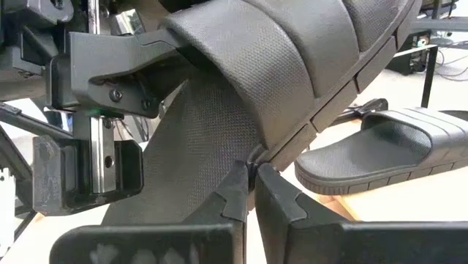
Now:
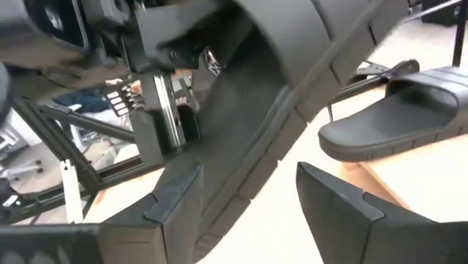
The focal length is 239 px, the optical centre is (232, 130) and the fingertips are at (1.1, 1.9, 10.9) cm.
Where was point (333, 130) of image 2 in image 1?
[310, 159]
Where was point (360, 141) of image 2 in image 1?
[337, 174]
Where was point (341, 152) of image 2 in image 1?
[317, 183]
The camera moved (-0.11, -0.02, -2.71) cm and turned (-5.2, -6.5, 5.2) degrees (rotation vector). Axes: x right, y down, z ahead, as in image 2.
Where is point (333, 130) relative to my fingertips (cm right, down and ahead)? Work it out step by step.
Match in image 1: (310, 159)
Lens distortion: small
Without the rotation = (310, 159) rotated by (5.2, 6.5, -5.2) degrees = (342, 129)
Parallax in x = 342 - 333 = 9 px, too small to triangulate
Estimated depth ≈ 33.3 cm
Right of the camera ≈ 14.3 cm
Down from the camera ≈ 0.0 cm
From the fingertips = (right, down, depth) - fingertips = (14.3, 0.0, 33.3) - (1.1, 1.9, 10.9) = (13.2, -1.9, 22.4) cm
Between the fingers? no
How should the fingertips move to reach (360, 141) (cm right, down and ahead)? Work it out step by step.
Match in image 1: (337, 174)
Lens distortion: small, but the shift is too small to rely on once the turn is undone
Estimated depth ≈ 30.3 cm
Right of the camera ≈ 16.5 cm
Down from the camera ≈ 1.5 cm
From the fingertips = (right, down, depth) - fingertips = (16.5, 1.5, 30.3) - (1.1, 1.9, 10.9) = (15.4, -0.4, 19.4) cm
Between the fingers? no
